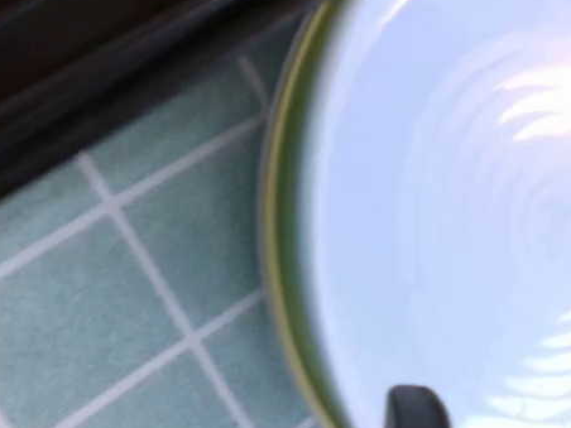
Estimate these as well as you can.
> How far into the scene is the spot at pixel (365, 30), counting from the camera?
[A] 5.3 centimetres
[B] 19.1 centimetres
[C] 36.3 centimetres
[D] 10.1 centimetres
[B]
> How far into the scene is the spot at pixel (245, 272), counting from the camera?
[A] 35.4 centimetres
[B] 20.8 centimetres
[B]
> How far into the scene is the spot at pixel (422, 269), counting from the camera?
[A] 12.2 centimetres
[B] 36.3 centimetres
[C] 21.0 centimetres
[C]
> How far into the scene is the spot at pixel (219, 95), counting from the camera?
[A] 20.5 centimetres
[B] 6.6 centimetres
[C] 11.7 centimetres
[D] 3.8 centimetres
[A]
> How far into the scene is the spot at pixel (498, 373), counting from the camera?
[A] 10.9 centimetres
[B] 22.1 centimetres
[B]
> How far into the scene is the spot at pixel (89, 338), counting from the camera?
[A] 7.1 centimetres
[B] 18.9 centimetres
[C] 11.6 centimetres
[B]
